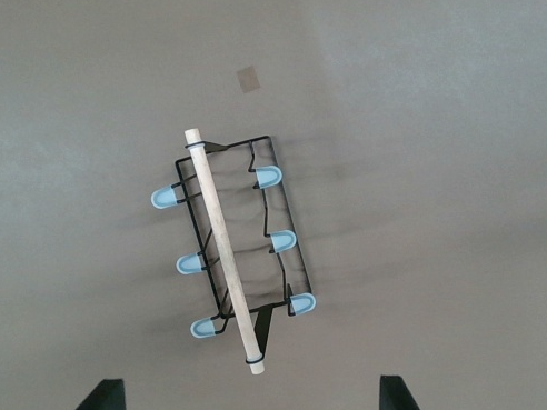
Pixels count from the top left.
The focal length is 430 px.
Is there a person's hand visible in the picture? No, there isn't.
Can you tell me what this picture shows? A black wire rack with light blue tips and a pale rod along it lies on a plain greyish surface, with two dark gripper tips at the bottom edge.
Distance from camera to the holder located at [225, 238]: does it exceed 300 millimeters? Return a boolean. True
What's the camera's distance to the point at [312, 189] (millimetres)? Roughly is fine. Roughly 577 millimeters
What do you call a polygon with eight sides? A polygon with eight sides is called an octagon.
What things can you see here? A black wire rack with light blue tips, a pale rod, a small tan square and two dark gripper tips.
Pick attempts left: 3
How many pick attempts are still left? 3 pick attempts
